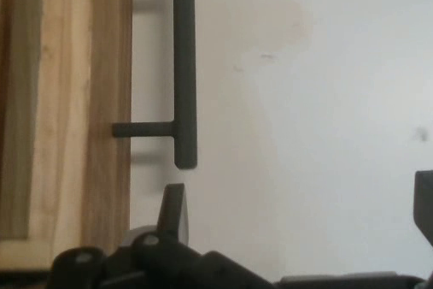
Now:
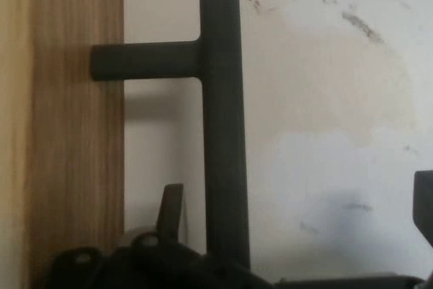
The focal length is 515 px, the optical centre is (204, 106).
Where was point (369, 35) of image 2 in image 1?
out of view
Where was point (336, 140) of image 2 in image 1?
[255, 21]
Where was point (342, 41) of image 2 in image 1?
out of view
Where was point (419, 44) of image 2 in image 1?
out of view
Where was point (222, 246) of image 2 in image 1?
[181, 42]
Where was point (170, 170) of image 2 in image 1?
[158, 40]
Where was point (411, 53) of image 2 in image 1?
out of view
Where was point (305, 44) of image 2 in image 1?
out of view
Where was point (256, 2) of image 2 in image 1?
out of view
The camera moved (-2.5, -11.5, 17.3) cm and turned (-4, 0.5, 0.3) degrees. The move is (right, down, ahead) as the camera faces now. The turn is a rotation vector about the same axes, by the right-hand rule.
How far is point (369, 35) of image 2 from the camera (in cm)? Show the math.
In image 1: out of view, so can't triangulate
Estimated depth ≈ 25.1 cm
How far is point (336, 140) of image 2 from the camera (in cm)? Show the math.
In image 1: (255, 21)
Lens distortion: small
With the camera's turn undone = (255, 21) rotated by (4, -0.5, -0.3) degrees = (251, -17)
Parallax in y = -17 − 140 = -157 px
Pixels from centre = -17 − 106 = -123 px
Depth = (focal length × move down − pixels from centre × move ahead) / parallax = (515 × (-11.5) − (-123) × 17.3) / (-157) = (-5922.5 − (-2127.9)) / (-157) = -3794.6 / (-157) = 24.2 cm
